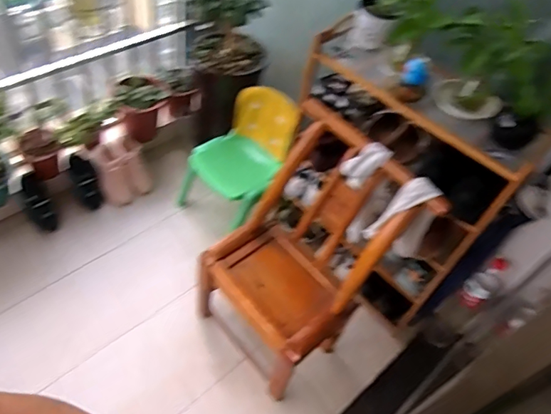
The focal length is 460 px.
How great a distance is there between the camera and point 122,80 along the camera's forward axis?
170.8 cm

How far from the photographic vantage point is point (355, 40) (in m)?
1.248

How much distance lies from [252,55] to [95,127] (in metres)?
0.638

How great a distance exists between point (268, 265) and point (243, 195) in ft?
1.014

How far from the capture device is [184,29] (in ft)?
5.868

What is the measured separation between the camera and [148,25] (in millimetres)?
1715

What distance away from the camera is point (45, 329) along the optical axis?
1.469 meters

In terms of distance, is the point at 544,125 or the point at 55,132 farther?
the point at 55,132

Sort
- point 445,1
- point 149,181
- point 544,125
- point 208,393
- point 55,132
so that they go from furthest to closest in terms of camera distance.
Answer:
point 149,181
point 55,132
point 208,393
point 445,1
point 544,125

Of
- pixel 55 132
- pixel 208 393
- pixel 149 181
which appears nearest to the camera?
pixel 208 393

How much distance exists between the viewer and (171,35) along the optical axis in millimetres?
1778

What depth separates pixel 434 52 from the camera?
112.4 cm

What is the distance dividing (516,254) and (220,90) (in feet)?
3.492

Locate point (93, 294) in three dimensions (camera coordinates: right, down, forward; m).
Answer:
(-0.611, 0.292, 1.543)

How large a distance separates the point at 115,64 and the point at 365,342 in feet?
4.340

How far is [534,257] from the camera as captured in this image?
1261mm

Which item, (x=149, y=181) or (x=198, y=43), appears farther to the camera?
(x=149, y=181)

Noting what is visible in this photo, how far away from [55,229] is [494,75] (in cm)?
146.3

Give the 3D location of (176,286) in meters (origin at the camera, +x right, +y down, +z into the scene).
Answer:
(-0.339, 0.267, 1.581)

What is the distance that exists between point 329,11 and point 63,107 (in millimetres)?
1029

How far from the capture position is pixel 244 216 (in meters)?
1.532

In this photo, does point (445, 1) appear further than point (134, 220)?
No

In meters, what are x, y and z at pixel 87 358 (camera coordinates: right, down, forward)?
(-0.584, 0.464, 1.441)
